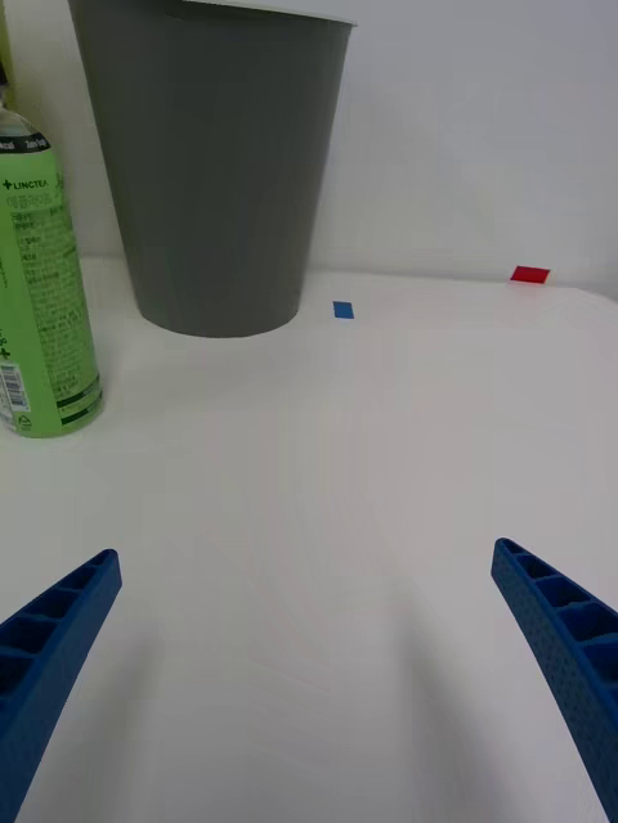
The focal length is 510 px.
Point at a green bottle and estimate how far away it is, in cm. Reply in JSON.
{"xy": [41, 283], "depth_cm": 26.1}
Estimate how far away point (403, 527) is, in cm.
28.2
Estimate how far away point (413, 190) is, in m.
0.53
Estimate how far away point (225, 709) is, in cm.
19.9
